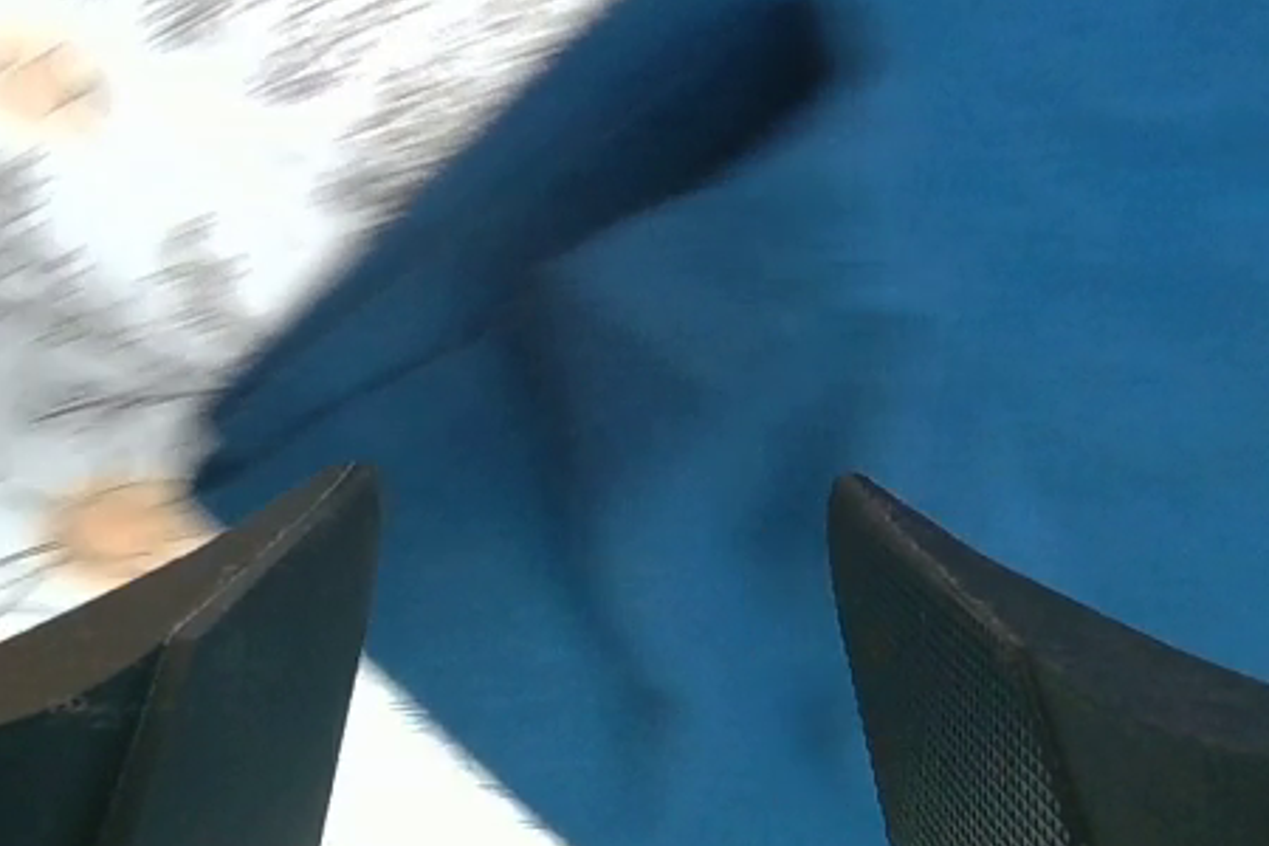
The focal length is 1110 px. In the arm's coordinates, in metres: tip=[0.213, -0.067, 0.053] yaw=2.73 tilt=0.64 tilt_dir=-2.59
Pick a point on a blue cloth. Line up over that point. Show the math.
Blue cloth: at (1118, 246)
Where the gripper would land: (510, 401)
Gap right in the picture ≈ 0.120 m
Gap up in the picture ≈ 0.015 m
Picture right, in the arm's axes = (cos(yaw), sin(yaw)) = (cos(2.73), sin(2.73)) = (-0.916, 0.400)
Picture up, in the arm's axes = (-sin(yaw), cos(yaw)) = (-0.400, -0.916)
Move = gap right * picture right + gap up * picture up = 0.120 * (-0.916, 0.400) + 0.015 * (-0.400, -0.916) = (-0.116, 0.034) m
Target = tip + move = (0.213, -0.067) + (-0.116, 0.034) = (0.097, -0.033) m
Length of the move = sqrt((-0.116)^2 + 0.034^2) = 0.121 m
Lined up already (within 0.02 m)? 0.121 >= 0.02, so no
